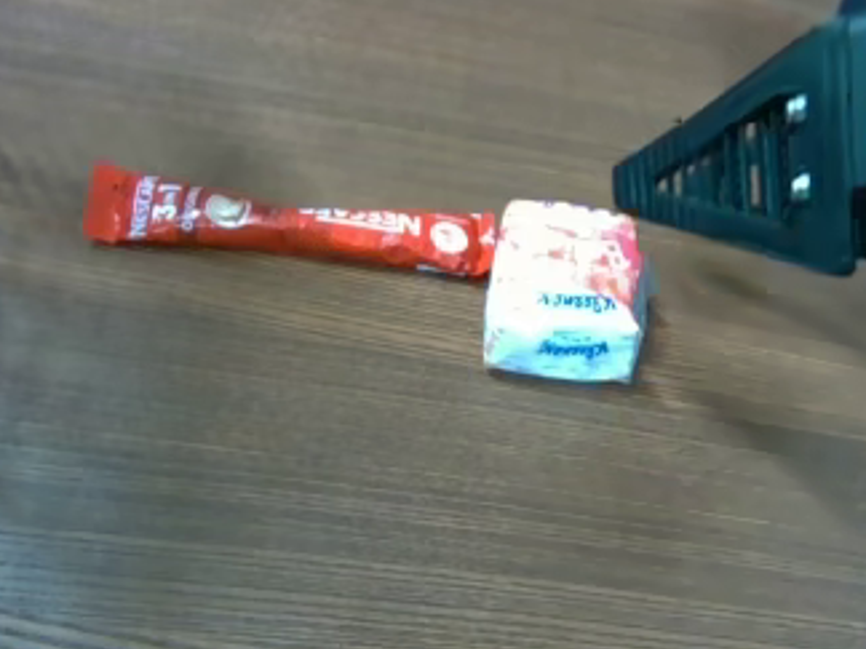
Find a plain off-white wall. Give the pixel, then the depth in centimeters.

Not in the image

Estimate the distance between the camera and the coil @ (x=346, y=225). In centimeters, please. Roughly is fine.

Not in view

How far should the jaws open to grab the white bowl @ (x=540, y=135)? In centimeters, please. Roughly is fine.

White bowl not visible

How wide is the pack @ (x=565, y=292), so I know how far to open the claw? In centimeters, please. Roughly is fine.

6

